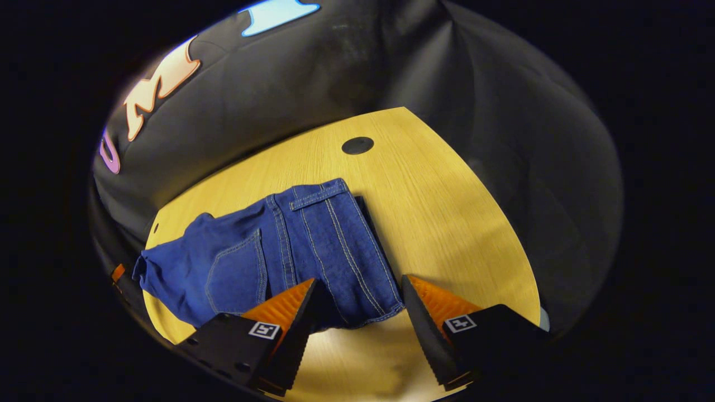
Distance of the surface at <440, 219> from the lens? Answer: About 17.7 cm from the camera.
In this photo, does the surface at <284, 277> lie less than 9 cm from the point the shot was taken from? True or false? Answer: false
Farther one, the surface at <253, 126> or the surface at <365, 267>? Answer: The surface at <253, 126>.
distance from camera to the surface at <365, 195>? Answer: Around 22.3 cm.
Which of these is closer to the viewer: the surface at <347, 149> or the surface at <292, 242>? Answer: Closer: the surface at <292, 242>
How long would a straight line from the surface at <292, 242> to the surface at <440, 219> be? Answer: Best guess: 15.1 cm.
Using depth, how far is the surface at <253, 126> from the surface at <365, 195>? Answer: That's roughly 32.6 cm.
